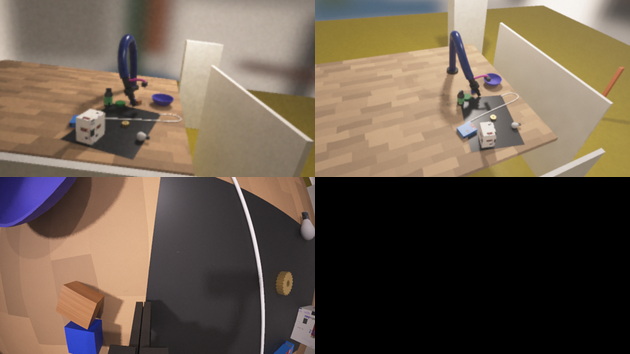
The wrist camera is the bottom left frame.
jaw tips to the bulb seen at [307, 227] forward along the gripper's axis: 7 cm
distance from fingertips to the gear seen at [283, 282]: 19 cm
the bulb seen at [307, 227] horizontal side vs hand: Right
